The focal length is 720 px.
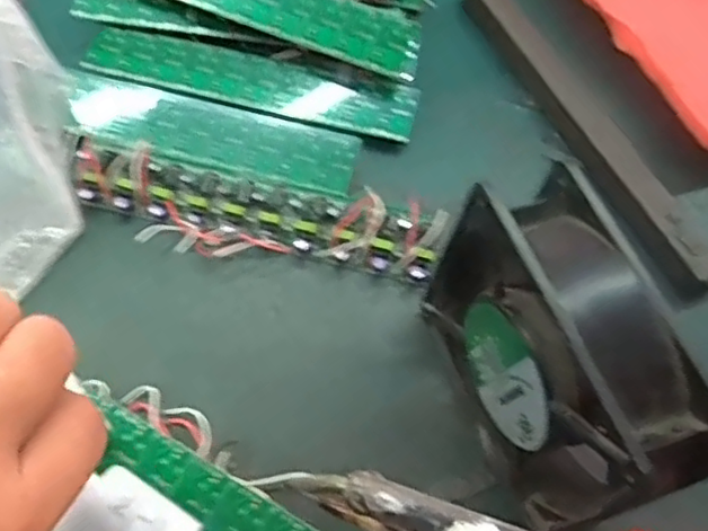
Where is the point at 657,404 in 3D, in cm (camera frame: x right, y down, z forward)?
(9.8, 4.4, 25.5)

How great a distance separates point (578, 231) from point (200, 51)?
0.256m

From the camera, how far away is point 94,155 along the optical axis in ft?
1.264

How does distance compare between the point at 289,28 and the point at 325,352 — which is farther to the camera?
the point at 289,28

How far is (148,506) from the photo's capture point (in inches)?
11.09

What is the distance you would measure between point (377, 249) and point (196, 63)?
164mm

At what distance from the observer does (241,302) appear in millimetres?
376

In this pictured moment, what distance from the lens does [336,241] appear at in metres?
0.385

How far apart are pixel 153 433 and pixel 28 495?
4.85 inches

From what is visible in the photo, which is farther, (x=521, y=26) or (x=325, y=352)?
(x=521, y=26)

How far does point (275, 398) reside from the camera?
1.156ft

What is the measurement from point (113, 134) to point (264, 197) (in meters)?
0.097

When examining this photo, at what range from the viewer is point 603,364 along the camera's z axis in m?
0.254

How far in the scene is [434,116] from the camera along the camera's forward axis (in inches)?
17.73

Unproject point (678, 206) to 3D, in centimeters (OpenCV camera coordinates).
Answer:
(17.0, -3.3, 40.8)

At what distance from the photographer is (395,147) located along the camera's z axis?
0.429 m

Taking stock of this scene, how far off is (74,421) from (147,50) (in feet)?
0.917

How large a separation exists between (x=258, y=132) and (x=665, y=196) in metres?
0.222

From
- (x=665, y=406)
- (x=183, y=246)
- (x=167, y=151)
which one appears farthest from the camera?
(x=167, y=151)

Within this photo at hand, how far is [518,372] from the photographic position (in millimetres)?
292

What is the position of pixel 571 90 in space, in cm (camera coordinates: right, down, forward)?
(12.4, -10.2, 43.1)

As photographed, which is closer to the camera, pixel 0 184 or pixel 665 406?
pixel 665 406

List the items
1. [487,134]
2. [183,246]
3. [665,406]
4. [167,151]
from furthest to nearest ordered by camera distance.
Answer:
[487,134] → [167,151] → [183,246] → [665,406]
